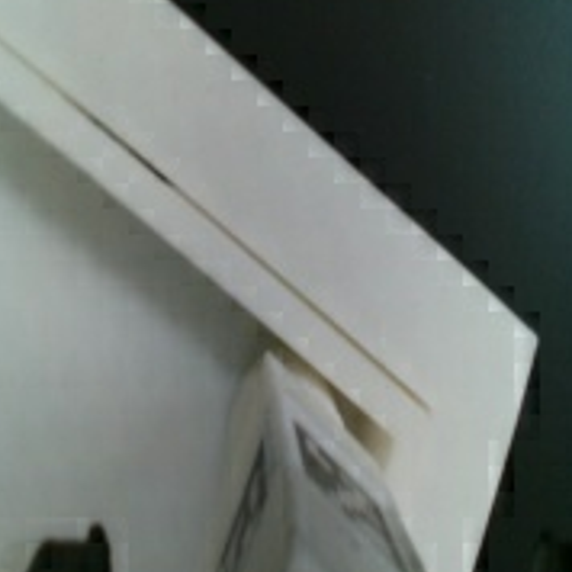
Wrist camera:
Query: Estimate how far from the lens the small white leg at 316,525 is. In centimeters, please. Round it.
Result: 7 cm
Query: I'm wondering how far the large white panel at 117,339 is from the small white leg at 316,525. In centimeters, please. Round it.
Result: 9 cm
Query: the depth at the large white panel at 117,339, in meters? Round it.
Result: 0.14 m
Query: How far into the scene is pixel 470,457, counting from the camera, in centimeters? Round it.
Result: 12 cm
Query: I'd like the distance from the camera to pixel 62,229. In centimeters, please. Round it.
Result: 14 cm
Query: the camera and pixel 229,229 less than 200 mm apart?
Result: yep
